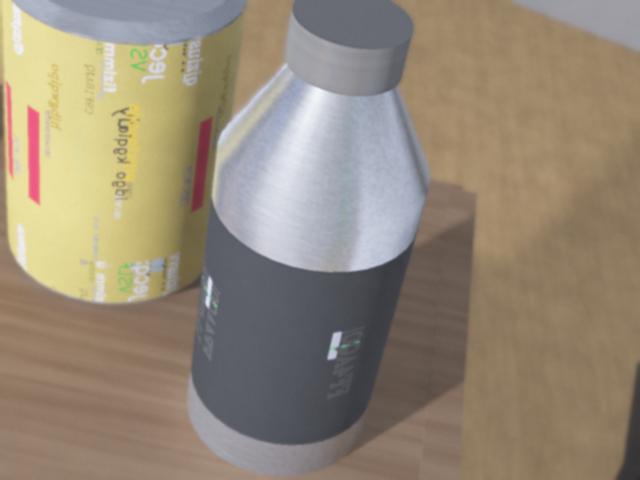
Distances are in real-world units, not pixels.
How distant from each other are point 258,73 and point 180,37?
2432 millimetres

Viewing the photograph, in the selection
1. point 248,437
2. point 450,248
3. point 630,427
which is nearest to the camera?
point 248,437

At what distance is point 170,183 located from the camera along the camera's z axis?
0.344m

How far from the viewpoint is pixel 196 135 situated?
33.9cm

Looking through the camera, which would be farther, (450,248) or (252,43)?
(252,43)

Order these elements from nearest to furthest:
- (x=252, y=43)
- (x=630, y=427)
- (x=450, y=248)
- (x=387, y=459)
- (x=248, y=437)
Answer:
(x=248, y=437)
(x=387, y=459)
(x=450, y=248)
(x=630, y=427)
(x=252, y=43)

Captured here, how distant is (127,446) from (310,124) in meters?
0.125

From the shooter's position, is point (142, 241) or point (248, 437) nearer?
point (248, 437)

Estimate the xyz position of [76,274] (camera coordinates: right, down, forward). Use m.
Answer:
(-0.081, 0.011, 0.362)

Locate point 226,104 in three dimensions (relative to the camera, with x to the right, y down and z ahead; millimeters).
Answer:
(-30, -43, 347)

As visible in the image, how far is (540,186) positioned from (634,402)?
1.589 m

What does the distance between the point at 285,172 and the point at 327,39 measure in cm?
3.5

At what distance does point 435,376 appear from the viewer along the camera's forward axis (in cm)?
37.3

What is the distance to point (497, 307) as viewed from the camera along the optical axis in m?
2.183

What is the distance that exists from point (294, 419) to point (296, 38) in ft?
0.373

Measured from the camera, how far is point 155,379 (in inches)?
13.89

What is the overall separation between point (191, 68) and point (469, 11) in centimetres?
293.8

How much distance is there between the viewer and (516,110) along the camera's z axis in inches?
109.24

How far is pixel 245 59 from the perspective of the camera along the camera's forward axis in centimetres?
275.5

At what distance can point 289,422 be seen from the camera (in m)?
0.315

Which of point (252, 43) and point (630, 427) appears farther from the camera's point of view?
point (252, 43)

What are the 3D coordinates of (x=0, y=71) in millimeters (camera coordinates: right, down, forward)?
(-744, -393, 2541)

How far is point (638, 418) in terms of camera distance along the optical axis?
93.8 centimetres
